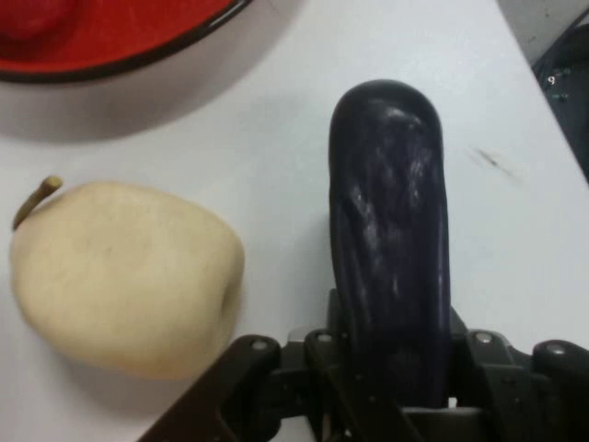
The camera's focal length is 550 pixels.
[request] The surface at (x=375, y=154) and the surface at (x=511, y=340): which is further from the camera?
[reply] The surface at (x=511, y=340)
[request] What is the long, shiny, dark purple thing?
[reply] An eggplant
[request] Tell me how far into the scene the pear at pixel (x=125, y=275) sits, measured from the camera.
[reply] Approx. 18.3 cm
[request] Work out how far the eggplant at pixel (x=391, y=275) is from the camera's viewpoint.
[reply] Approx. 14.5 cm
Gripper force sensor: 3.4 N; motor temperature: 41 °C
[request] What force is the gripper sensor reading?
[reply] 3.4 N
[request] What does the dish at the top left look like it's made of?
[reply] Enamelled metal, by the look
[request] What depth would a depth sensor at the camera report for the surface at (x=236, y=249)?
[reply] Approx. 21.0 cm
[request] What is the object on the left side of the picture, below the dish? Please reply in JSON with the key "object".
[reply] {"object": "pear"}
